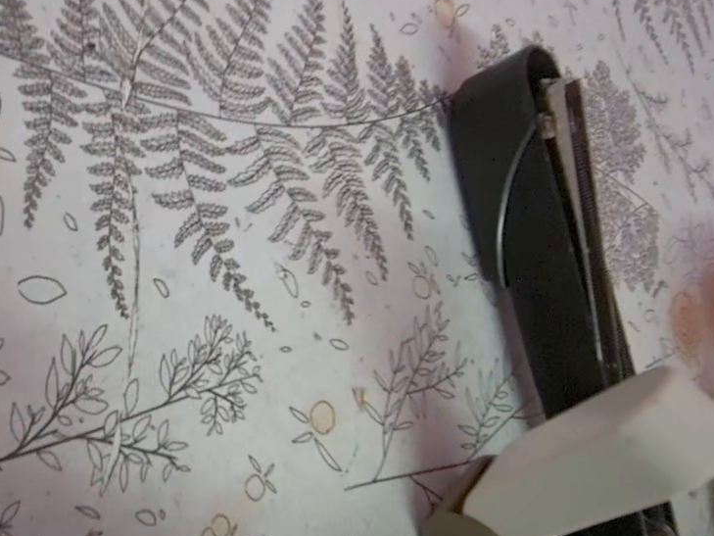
the spot at column 704, row 308 distance from viewpoint (inches): 15
the spot at column 452, row 337 camera distance (inches): 9
closer to camera (the spot at column 173, row 399 vs the spot at column 461, row 498): spot at column 173, row 399
